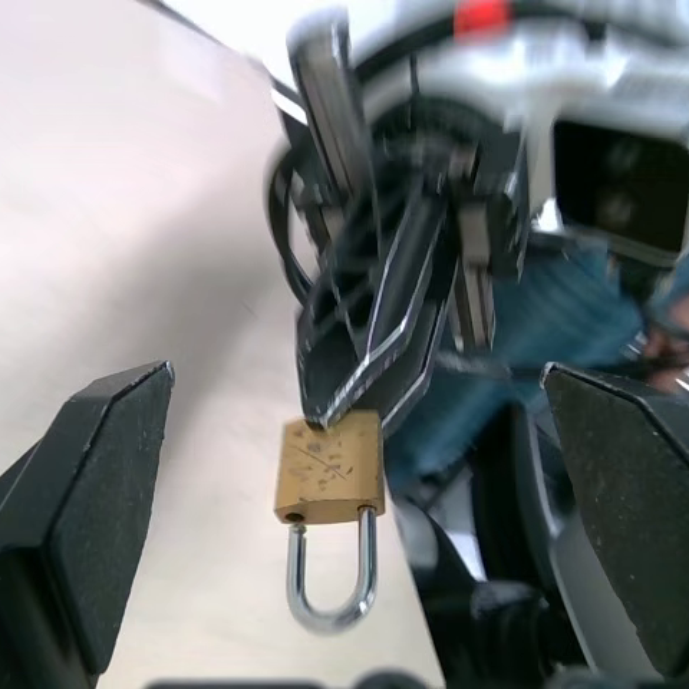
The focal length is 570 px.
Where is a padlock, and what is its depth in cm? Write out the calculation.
Position in the image: (332, 481)
Edges: (284, 522), (375, 522)
Apparent size = 375 − 284 = 91 px
True size ≈ 1.9 cm
Distance from the camera = focal length × true size ÷ apparent size = 570 × 1.9 ÷ 91 = 11.9 cm
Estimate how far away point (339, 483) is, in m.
0.12
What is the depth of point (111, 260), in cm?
29.9
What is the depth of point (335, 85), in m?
0.14
